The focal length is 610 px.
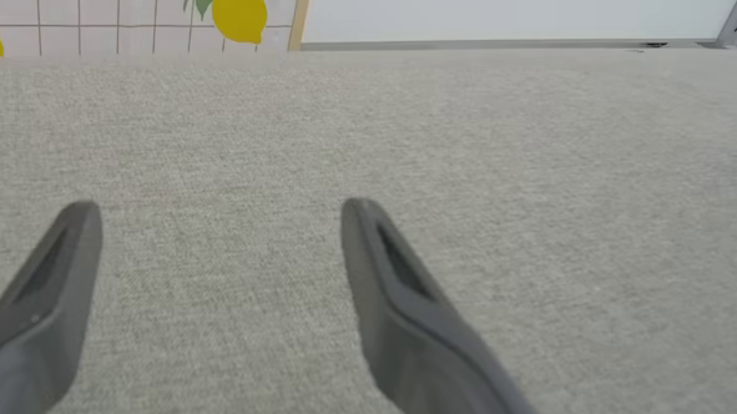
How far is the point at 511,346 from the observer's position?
0.542 feet

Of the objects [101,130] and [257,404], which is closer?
[257,404]

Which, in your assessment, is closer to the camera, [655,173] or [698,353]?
[698,353]

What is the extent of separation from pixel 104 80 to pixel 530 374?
0.608 feet

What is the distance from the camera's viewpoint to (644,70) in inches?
15.85

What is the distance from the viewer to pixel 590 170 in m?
0.256

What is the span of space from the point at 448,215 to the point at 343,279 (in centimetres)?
5.2

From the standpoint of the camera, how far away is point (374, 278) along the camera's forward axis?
9.5 centimetres

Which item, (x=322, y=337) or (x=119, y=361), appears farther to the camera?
(x=322, y=337)

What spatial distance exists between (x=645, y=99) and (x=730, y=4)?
137.4 cm

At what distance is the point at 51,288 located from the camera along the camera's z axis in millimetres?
82

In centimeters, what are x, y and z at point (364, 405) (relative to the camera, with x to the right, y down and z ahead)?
(-0.1, 4.2, 13.7)

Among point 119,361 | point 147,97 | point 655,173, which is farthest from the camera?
point 655,173

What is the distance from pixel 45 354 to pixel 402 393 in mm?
49

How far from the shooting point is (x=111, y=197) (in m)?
0.171

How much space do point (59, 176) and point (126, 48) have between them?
24.73 inches

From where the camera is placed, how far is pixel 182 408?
123mm

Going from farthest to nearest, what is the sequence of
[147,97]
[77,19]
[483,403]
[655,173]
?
[77,19], [655,173], [147,97], [483,403]

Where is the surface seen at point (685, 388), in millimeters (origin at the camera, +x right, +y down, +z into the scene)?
(74, 43, 171)

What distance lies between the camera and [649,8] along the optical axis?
1387mm

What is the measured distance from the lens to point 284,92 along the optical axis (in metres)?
0.256

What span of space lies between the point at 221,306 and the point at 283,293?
0.017 metres

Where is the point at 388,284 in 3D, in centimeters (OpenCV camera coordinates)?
(0.3, 1.1, 9.3)
